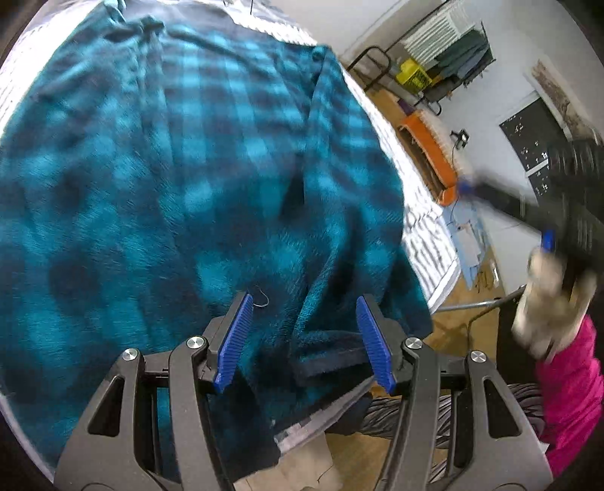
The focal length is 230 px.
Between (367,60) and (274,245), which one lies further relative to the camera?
(367,60)

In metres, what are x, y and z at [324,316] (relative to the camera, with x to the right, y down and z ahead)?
(0.016, 0.058, 0.164)

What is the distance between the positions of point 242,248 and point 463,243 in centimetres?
189.7

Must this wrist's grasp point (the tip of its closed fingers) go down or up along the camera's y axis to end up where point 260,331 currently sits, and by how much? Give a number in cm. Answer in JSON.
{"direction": "down", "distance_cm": 2.6}

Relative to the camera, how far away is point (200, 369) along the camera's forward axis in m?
0.064

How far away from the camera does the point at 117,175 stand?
0.112m

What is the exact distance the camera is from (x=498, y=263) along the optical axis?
2.318 metres

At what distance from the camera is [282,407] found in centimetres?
12.3

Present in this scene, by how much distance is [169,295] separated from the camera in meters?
0.108

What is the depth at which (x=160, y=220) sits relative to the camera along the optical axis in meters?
0.123

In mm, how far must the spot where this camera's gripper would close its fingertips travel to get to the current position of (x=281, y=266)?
43

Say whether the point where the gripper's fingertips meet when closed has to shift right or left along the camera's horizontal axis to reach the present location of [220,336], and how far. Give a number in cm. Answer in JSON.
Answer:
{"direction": "left", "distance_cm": 3.1}

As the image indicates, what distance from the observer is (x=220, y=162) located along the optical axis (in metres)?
0.172

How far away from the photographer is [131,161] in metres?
0.122

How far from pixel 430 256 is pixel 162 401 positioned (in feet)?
1.235

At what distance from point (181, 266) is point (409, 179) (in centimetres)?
42.2

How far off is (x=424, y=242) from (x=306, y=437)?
0.318 meters

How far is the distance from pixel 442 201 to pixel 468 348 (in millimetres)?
1078

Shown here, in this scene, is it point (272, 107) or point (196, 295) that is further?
point (272, 107)

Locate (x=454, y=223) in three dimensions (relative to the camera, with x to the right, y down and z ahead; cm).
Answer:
(119.3, -12.2, 154.3)

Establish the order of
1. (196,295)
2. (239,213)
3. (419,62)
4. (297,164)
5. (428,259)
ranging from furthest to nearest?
(419,62)
(428,259)
(297,164)
(239,213)
(196,295)

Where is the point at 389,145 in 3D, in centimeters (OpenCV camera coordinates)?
(17.7, -19.2, 42.7)

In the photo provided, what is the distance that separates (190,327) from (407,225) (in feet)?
1.039

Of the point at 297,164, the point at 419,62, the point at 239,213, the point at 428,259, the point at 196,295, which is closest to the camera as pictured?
the point at 196,295

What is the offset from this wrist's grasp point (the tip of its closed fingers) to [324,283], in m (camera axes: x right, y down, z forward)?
(0.016, -0.001, 0.037)

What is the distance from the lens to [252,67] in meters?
0.251

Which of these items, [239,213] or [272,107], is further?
[272,107]
